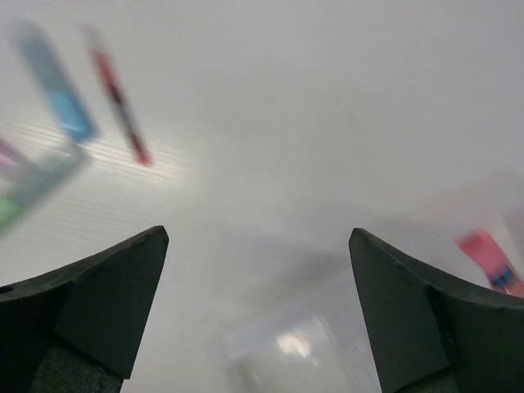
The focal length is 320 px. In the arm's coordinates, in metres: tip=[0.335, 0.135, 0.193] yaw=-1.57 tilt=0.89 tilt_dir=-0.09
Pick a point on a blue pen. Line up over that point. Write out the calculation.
Blue pen: pixel (33, 45)
Going straight down, the gripper lands at: (245, 216)
Gap right in the picture: about -0.195 m
Gap up in the picture: about 0.157 m
Picture right, in the arm's axes = (cos(yaw), sin(yaw)) = (cos(-1.57), sin(-1.57)) = (0.001, -1.000)
Picture up, in the arm's axes = (-sin(yaw), cos(yaw)) = (1.000, 0.001)
Move = gap right * picture right + gap up * picture up = -0.195 * (0.001, -1.000) + 0.157 * (1.000, 0.001) = (0.157, 0.195) m
Goal = tip + move = (0.335, 0.135) + (0.157, 0.195) = (0.492, 0.330) m
Length of the move = sqrt(0.157^2 + 0.195^2) = 0.250 m
Lined up to begin with (within 0.02 m)? 0.250 >= 0.02, so no
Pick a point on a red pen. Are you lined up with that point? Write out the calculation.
Red pen: pixel (97, 51)
Going straight down, the gripper lands at: (245, 216)
Gap right in the picture: about -0.142 m
Gap up in the picture: about 0.158 m
Picture right, in the arm's axes = (cos(yaw), sin(yaw)) = (cos(-1.57), sin(-1.57)) = (0.001, -1.000)
Picture up, in the arm's axes = (-sin(yaw), cos(yaw)) = (1.000, 0.001)
Move = gap right * picture right + gap up * picture up = -0.142 * (0.001, -1.000) + 0.158 * (1.000, 0.001) = (0.158, 0.142) m
Goal = tip + move = (0.335, 0.135) + (0.158, 0.142) = (0.493, 0.277) m
Length of the move = sqrt(0.158^2 + 0.142^2) = 0.212 m
Lined up (within 0.02 m)? 0.212 >= 0.02, so no
